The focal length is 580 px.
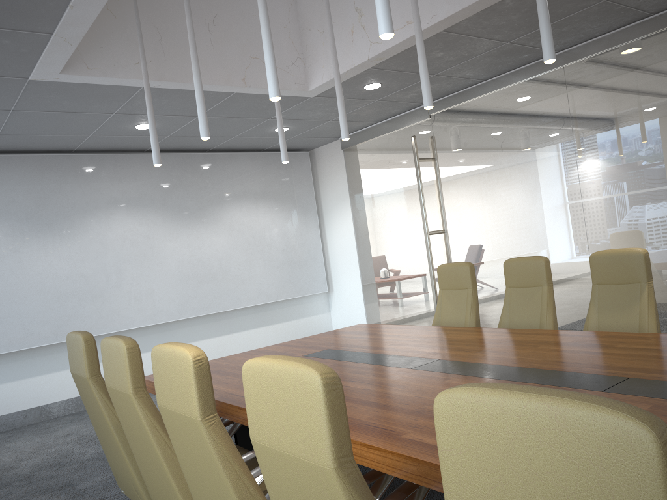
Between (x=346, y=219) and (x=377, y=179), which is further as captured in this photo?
(x=346, y=219)

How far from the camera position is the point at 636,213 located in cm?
591

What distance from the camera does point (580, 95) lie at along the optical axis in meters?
6.23

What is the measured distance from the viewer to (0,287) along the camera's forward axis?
23.4 feet

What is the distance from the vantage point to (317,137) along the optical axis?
9.20 m

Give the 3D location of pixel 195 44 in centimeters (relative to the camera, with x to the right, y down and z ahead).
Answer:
(-102, -151, 425)

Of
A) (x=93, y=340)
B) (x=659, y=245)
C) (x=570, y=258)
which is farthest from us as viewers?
(x=570, y=258)

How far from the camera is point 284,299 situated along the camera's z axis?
9.57 metres

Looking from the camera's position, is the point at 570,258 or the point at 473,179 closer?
the point at 570,258

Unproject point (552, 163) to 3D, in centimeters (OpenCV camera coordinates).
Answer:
(250, -99, 658)

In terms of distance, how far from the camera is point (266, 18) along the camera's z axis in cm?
344

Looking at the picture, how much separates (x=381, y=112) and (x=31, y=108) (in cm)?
437

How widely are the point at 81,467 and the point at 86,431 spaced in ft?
4.49

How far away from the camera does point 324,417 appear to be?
144 centimetres

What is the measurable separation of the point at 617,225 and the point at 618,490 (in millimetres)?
5855

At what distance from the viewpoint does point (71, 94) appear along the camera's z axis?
218 inches

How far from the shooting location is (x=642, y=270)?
4183 millimetres

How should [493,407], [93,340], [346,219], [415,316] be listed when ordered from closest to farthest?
[493,407], [93,340], [415,316], [346,219]

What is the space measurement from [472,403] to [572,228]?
235 inches

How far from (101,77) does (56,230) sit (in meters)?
3.17

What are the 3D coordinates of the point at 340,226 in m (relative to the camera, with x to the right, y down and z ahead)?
(0.13, -0.39, 9.86)

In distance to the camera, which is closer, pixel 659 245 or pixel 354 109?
pixel 659 245

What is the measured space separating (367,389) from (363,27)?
3.85m
